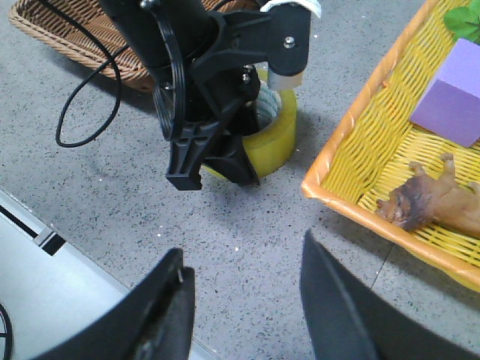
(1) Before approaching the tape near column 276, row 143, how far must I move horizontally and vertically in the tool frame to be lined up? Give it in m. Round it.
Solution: Right 0.03 meters and down 0.02 meters.
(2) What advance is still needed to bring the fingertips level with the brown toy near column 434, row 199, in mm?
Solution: Approximately 165 millimeters.
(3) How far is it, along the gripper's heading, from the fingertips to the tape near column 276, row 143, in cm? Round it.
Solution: Approximately 22 centimeters.
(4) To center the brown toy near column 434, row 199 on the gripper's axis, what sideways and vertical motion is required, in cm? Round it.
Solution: Right 15 centimeters and down 5 centimeters.
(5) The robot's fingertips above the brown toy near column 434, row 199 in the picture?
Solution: No.
